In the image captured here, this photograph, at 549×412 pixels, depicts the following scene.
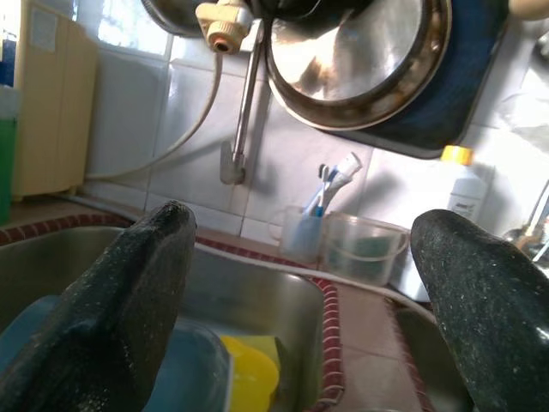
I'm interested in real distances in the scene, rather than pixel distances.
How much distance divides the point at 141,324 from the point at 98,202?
63.4 cm

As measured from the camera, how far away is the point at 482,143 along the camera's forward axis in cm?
55.0

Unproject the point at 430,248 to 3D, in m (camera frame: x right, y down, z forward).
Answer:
(0.042, 0.013, 0.094)

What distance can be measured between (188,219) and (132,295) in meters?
0.037

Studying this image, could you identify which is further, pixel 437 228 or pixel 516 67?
pixel 516 67

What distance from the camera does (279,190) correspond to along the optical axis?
60.9 cm

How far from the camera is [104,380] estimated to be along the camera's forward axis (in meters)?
0.057

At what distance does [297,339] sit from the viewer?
0.502m

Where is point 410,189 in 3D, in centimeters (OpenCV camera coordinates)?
(22.5, -1.9, 57.6)

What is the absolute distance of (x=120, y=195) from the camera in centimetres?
65.3

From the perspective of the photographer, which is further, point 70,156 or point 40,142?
point 70,156

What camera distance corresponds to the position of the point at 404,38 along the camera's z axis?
1.492ft

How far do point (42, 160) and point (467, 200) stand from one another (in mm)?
624

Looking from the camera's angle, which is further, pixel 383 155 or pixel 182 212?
pixel 383 155

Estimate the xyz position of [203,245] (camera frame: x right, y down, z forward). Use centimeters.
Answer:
(-11.4, 7.0, 54.5)

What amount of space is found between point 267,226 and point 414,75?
0.335 metres

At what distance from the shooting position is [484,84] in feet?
1.648

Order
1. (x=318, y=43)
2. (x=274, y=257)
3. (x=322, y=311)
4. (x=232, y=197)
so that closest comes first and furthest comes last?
1. (x=322, y=311)
2. (x=318, y=43)
3. (x=274, y=257)
4. (x=232, y=197)

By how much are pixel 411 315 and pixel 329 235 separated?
0.163 meters

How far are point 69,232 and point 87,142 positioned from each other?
0.214 meters

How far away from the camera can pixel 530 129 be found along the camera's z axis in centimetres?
53.3

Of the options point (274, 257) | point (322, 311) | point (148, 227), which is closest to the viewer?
point (148, 227)

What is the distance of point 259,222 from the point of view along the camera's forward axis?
621mm
